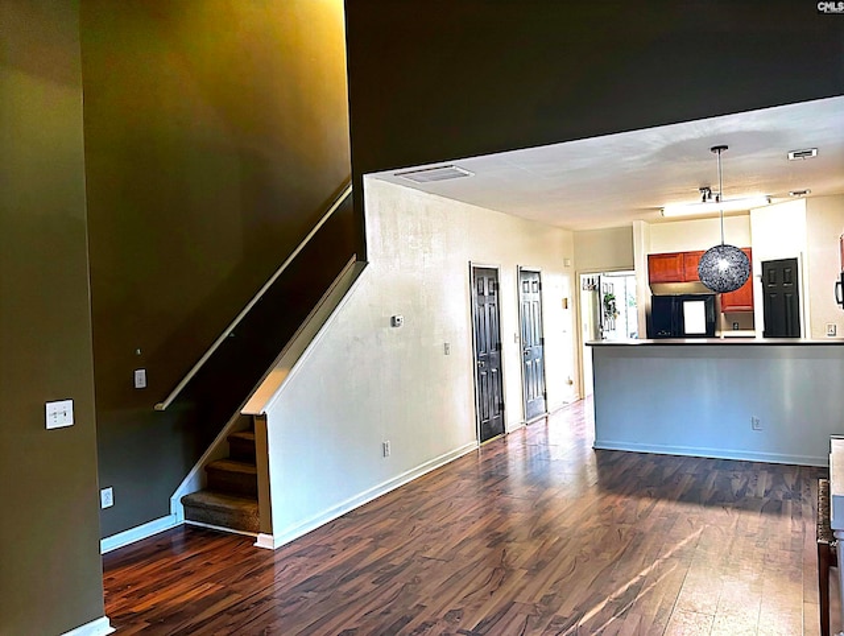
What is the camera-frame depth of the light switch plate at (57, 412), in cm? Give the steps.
Edge pixels: (59, 399), (59, 429)
True size across the view ≈ 13.7 cm
Apparent size = 429 - 399 = 30 px
Focal length ≈ 610 px
Distance from the camera = focal length × true size / apparent size = 610 × 13.7 / 30 = 278.6 cm
